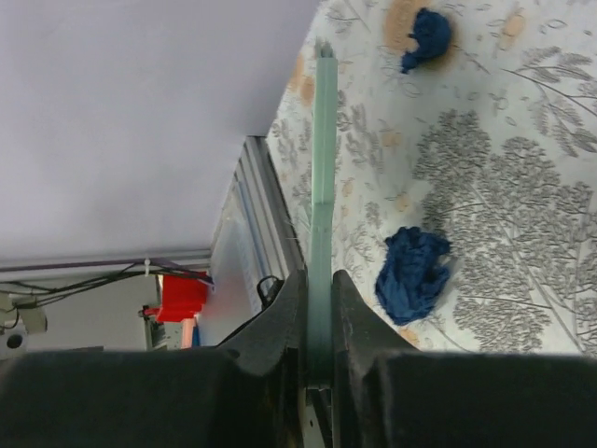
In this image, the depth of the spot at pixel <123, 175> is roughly 22 inches.
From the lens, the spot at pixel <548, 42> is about 7 inches away.
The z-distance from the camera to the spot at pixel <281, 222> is 18 inches.
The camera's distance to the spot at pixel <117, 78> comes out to 17 inches.
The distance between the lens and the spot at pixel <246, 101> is 20 inches.
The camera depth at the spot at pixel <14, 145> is 18 inches.
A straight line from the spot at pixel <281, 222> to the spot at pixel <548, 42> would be 13 inches long.
